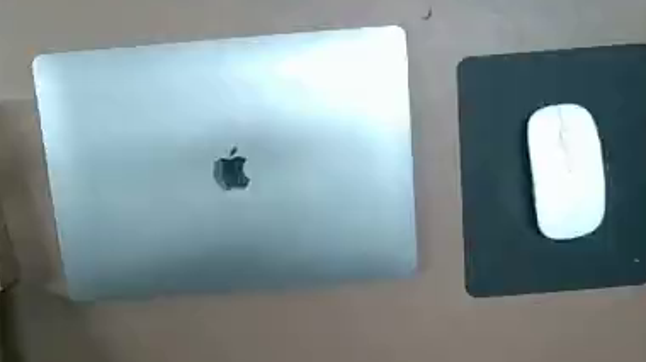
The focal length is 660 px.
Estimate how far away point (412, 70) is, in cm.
54.1
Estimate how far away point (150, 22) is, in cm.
53.4
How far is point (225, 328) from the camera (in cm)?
58.4
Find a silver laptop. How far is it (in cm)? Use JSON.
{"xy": [232, 164], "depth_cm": 55.1}
